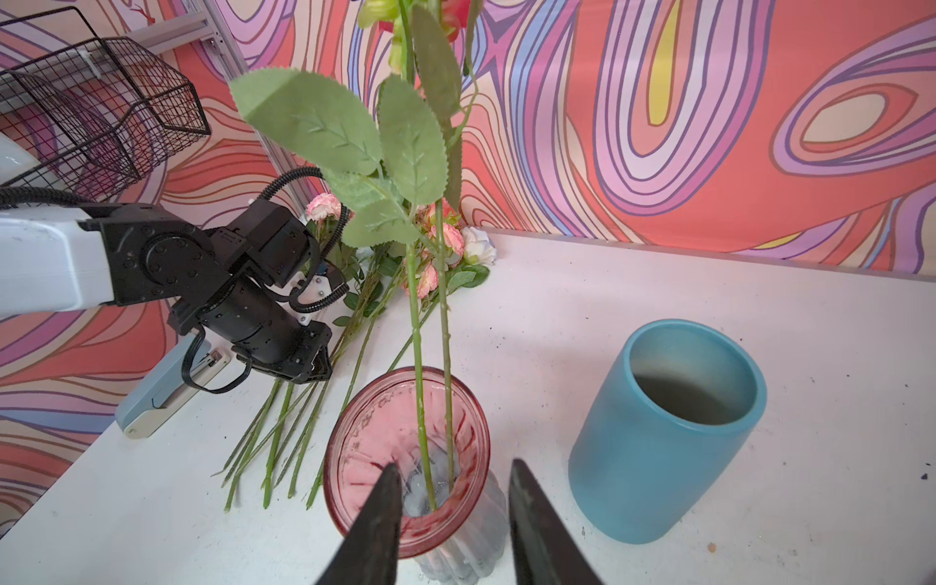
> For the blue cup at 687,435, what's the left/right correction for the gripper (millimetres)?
The sideways correction needed to align the end effector with the blue cup at 687,435 is 124 millimetres right.
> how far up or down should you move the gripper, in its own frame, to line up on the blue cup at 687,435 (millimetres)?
The up/down offset of the blue cup at 687,435 from the tool axis, in the gripper frame, is 53 millimetres down.
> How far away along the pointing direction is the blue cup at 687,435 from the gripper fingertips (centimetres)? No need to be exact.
The approach-axis offset between the TCP and the blue cup at 687,435 is 6 centimetres.
